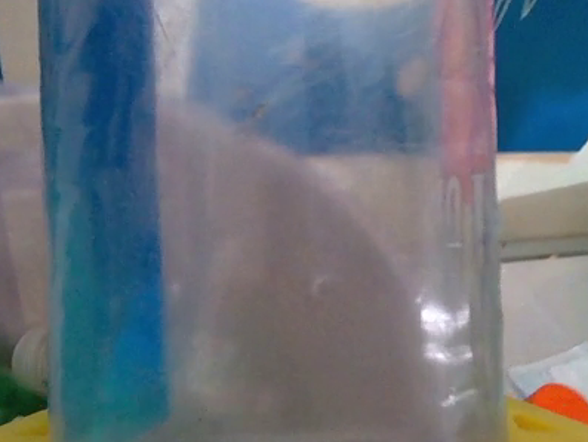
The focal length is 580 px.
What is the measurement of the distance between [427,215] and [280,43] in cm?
2.6

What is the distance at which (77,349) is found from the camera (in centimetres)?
6.4

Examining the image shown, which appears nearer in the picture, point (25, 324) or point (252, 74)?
point (252, 74)

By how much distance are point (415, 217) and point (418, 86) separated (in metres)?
0.015

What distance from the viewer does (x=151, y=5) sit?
0.064 m

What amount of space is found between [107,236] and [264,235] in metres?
0.017

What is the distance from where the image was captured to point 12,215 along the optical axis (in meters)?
0.279

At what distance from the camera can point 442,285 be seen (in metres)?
0.066

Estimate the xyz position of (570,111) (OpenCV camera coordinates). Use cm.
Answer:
(26.3, -10.4, 55.6)

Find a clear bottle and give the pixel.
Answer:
(262,232)

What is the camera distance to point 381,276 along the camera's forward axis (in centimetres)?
6.4

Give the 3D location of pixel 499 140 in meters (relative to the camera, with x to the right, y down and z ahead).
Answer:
(0.197, -0.077, 0.560)

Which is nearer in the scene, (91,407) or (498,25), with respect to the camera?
(91,407)

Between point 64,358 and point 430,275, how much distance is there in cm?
4.3

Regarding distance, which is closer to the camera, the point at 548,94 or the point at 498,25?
the point at 498,25

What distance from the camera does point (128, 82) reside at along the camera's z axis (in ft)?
0.210

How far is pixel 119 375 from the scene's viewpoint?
0.062m

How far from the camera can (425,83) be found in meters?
0.068
